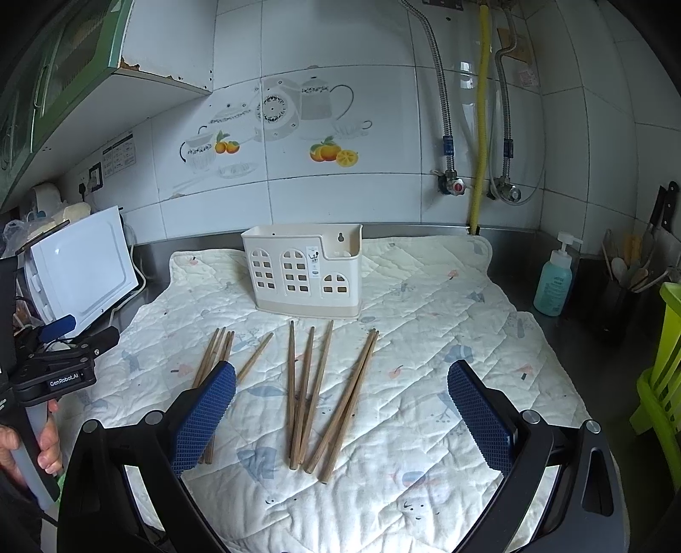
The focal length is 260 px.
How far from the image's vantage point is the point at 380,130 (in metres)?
0.46

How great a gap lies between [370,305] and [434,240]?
0.21m

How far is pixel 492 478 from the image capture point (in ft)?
0.53

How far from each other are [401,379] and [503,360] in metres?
0.15

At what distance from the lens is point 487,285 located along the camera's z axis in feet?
1.63

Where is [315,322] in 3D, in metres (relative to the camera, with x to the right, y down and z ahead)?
(-0.039, 0.053, 0.421)

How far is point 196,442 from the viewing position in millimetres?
67

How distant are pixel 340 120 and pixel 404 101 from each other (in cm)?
14.1

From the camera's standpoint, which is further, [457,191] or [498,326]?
[457,191]

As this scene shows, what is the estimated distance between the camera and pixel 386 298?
47.7cm

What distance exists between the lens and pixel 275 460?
209 mm

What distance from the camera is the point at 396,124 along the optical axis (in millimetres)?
451

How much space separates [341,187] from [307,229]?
0.15 m

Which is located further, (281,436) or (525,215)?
(525,215)

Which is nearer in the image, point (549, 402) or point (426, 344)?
point (549, 402)

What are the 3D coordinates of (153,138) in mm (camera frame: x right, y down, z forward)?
(-493, -401, 472)

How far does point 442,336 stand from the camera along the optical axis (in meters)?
0.36
